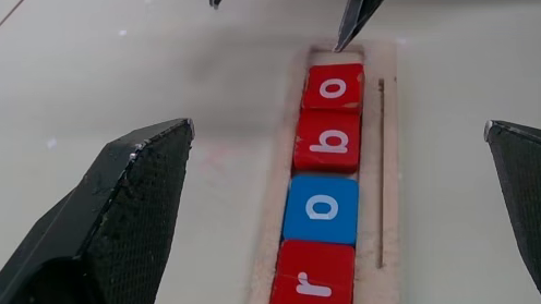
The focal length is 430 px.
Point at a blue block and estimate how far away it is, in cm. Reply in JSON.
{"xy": [321, 203], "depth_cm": 19.0}
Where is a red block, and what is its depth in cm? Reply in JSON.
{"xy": [314, 279], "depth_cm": 16.9}
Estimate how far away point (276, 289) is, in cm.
16.8
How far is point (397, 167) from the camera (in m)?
0.20
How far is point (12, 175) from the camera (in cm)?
21.7
